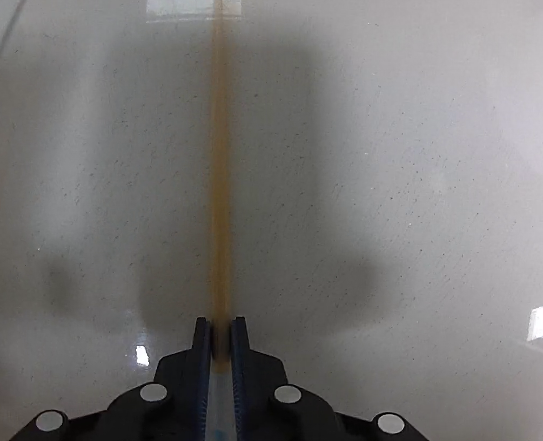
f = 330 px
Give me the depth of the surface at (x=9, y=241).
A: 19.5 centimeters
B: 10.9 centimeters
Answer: B
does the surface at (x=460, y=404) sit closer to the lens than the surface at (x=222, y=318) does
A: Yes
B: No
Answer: B
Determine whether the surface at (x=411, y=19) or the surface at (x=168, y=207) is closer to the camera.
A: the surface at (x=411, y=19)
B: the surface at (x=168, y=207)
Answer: B
